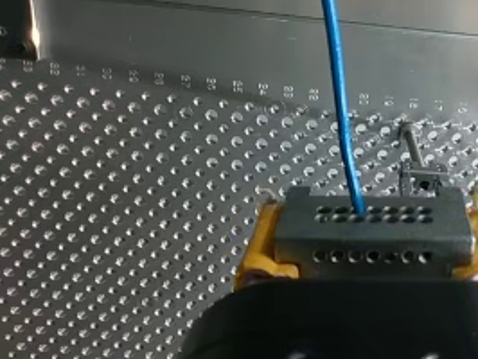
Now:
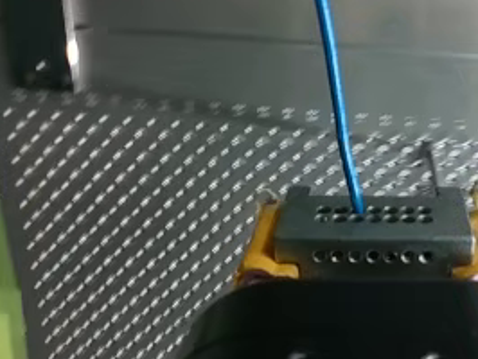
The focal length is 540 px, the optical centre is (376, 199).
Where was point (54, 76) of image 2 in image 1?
[12, 43]
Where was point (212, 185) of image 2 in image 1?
[185, 160]
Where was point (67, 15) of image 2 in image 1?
out of view
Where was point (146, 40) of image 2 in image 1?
[116, 7]
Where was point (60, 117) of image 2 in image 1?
[20, 86]
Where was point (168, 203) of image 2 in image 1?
[137, 178]
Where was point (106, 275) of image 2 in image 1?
[68, 255]
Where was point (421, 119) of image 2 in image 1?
[399, 99]
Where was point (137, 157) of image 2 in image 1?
[105, 129]
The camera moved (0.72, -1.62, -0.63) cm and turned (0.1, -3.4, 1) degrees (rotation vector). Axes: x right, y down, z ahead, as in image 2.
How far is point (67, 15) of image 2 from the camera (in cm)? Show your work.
Same point in image 1: out of view, so can't triangulate
Depth ≈ 43.7 cm
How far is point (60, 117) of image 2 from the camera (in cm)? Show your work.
Same point in image 1: (20, 86)
Lens distortion: small
Without the rotation = (20, 86) rotated by (-0.1, 3.4, -1) degrees = (63, 97)
Parallax in y = 97 - 117 = -20 px
Pixels from centre = 97 - 199 = -102 px
Depth = (focal length · move down - pixels from centre · move ahead) / parallax = (540 · (-1.62) - (-102) · (-0.63)) / (-20) = (-874.8 - 64.26) / (-20) = -939.06 / (-20) = 47.0 cm
